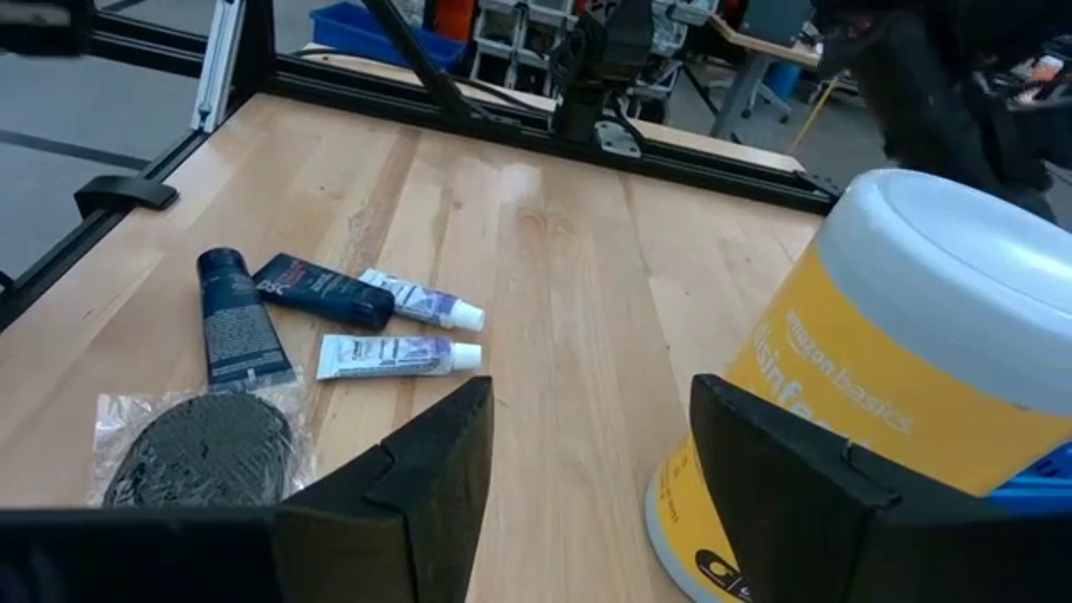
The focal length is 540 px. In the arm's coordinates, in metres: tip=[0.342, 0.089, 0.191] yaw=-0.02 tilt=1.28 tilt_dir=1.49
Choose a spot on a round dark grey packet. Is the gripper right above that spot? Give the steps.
Round dark grey packet: at (211, 444)
Where the gripper would land: below the image
Gap right in the image ≈ -0.146 m
Gap up in the image ≈ 0.098 m
Image right, in the arm's axes = (cos(yaw), sin(yaw)) = (cos(-0.02), sin(-0.02)) = (1.000, -0.020)
Image up, in the arm's axes = (-sin(yaw), cos(yaw)) = (0.020, 1.000)
Move = gap right × image right + gap up × image up = -0.146 × (1.000, -0.020) + 0.098 × (0.020, 1.000) = (-0.144, 0.101) m
Target = tip + move = (0.342, 0.089) + (-0.144, 0.101) = (0.198, 0.190) m
Length of the move = √((-0.144)² + 0.101²) = 0.176 m
Lined up (within 0.02 m)? 0.176 ≥ 0.02, so no
